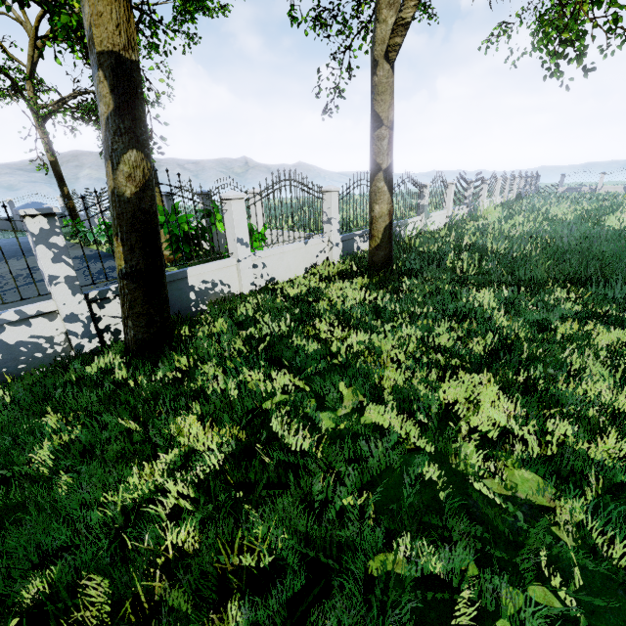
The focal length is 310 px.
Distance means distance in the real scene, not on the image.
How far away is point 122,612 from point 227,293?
561 centimetres

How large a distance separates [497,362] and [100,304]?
20.1 ft

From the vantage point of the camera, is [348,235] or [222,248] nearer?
[348,235]

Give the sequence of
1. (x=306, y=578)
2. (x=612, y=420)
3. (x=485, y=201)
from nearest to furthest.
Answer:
(x=306, y=578) < (x=612, y=420) < (x=485, y=201)

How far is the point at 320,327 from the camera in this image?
209 inches

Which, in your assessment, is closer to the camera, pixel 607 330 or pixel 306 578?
pixel 306 578

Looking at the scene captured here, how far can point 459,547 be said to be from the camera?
214 centimetres

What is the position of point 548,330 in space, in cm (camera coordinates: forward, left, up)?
(480, -361, -26)

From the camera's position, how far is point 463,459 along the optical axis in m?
2.71

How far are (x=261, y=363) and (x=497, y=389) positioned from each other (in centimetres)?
302

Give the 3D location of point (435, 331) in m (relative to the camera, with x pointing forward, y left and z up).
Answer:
(5.27, -2.07, -0.30)

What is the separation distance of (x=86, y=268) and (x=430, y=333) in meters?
13.1

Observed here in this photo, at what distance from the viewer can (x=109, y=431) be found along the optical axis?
3291 millimetres

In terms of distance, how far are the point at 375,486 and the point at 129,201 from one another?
173 inches

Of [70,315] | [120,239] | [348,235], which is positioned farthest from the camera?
[348,235]

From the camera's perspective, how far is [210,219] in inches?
395

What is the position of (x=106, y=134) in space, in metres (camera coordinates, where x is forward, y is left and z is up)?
(3.82, 2.53, 2.18)

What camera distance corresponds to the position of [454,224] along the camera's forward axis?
1622 centimetres

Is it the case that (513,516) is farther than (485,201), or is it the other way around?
(485,201)

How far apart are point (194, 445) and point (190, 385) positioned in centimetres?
102

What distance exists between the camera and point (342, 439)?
11.5 ft

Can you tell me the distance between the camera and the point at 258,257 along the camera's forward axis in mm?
7449

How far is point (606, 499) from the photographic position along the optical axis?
241 centimetres
